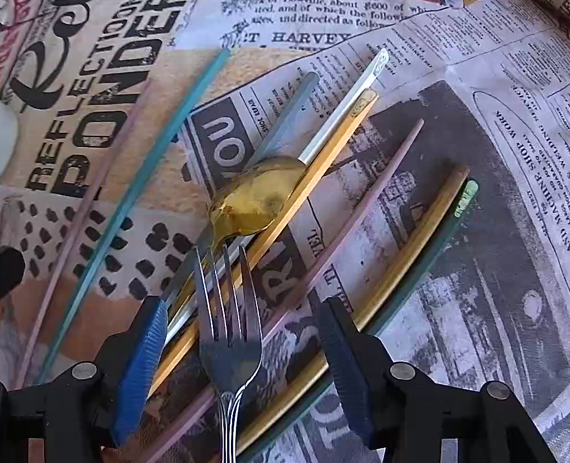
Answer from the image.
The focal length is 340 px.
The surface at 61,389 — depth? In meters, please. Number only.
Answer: 0.059
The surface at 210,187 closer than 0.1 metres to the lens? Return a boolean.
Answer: false
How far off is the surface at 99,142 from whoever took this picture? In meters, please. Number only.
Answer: 0.175
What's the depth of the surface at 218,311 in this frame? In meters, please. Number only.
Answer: 0.132
